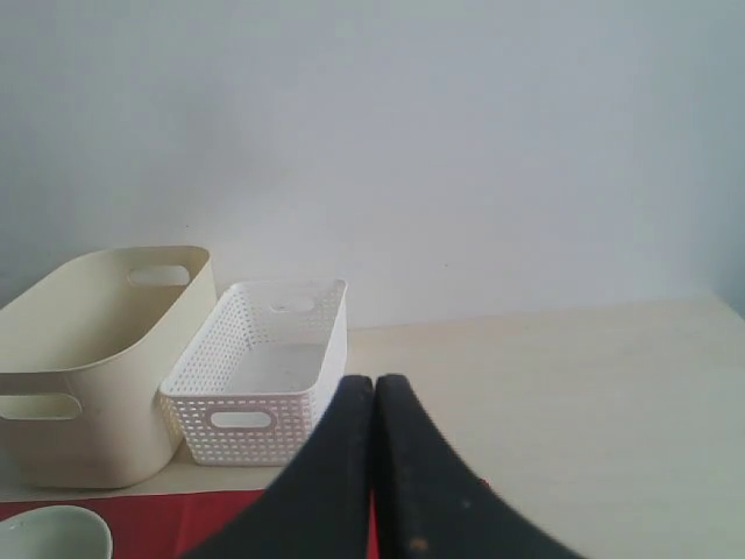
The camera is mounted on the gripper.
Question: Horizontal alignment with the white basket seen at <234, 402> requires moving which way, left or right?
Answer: It's left for the white basket seen at <234, 402>.

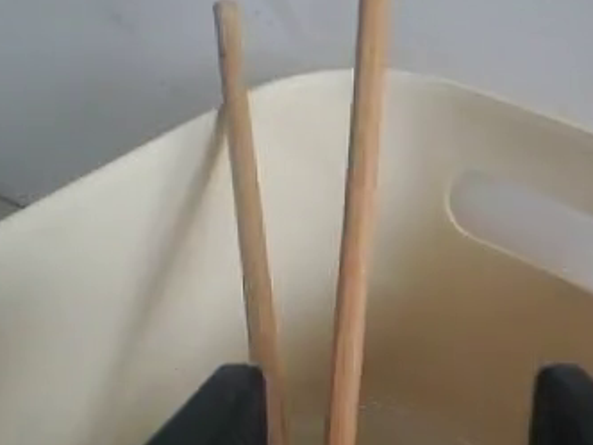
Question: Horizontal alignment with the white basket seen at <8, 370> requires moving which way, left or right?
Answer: It's left for the white basket seen at <8, 370>.

